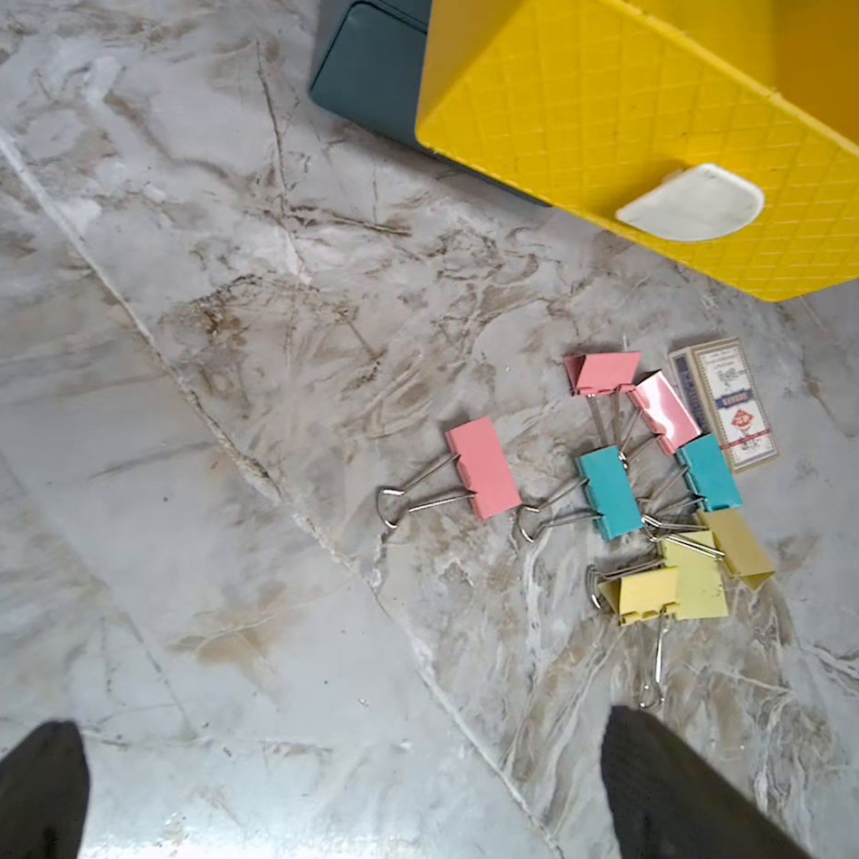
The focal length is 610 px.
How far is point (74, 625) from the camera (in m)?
0.256
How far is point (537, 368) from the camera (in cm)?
39.2
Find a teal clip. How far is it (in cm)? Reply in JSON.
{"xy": [601, 467], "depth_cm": 37.8}
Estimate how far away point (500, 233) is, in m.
0.402
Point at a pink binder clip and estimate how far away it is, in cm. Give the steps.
Position in the image: (655, 396)
Endpoints: (643, 380), (685, 443)
Span in the image = √((685 - 643)² + (443 - 380)²) = 76 px
True span ≈ 5.1 cm
Distance = focal length · true span / span in the image = 610 · 5.1 / 76 = 40.9 cm
